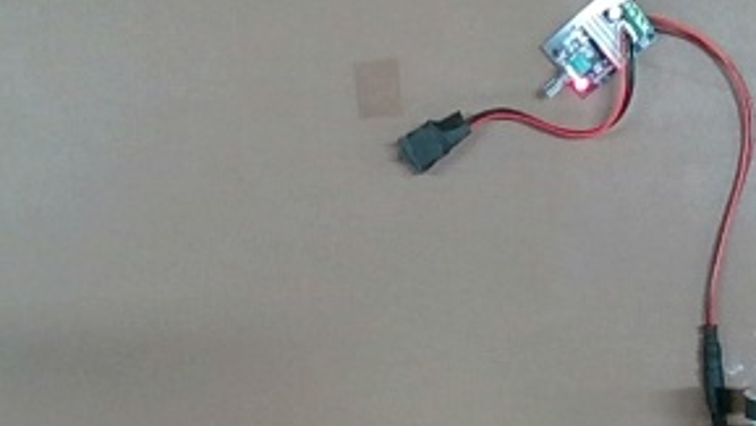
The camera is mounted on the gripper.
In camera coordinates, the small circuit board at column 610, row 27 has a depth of 52.3 cm.
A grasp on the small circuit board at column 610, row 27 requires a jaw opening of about 3.4 cm.
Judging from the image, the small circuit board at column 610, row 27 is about 6.3 cm long.
